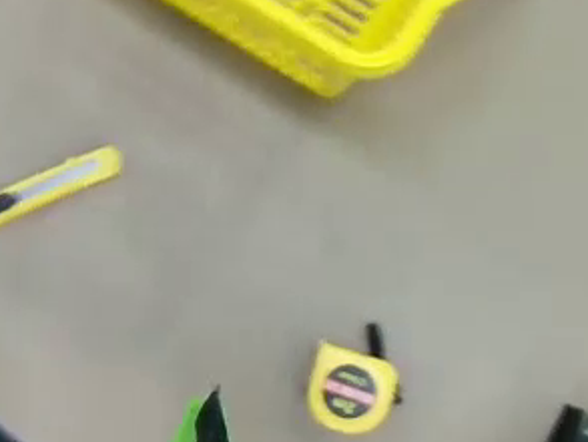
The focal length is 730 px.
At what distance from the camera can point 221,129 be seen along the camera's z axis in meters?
0.554

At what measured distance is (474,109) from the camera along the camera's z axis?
0.561m

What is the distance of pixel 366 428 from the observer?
505 mm

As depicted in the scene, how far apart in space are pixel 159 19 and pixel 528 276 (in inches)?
13.99

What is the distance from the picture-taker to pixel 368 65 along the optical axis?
1.186 feet

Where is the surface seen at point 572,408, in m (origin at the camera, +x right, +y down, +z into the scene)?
(0.206, 0.145, 0.511)

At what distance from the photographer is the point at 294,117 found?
21.90 inches

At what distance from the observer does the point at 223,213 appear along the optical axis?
0.545m

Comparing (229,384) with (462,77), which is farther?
(462,77)

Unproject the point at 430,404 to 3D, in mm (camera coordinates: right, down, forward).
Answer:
(99, 139, 530)

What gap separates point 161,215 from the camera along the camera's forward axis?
0.544 m

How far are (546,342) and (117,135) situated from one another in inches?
14.49

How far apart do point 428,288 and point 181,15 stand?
0.288 m

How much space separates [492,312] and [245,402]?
7.80 inches

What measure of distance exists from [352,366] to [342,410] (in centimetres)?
3.3

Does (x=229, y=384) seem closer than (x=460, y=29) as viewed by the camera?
Yes

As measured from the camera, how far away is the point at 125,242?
54.1 centimetres

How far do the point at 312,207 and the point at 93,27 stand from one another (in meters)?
0.229

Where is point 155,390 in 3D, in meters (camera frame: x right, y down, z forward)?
(-0.105, 0.125, 0.527)

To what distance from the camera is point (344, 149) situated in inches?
21.81
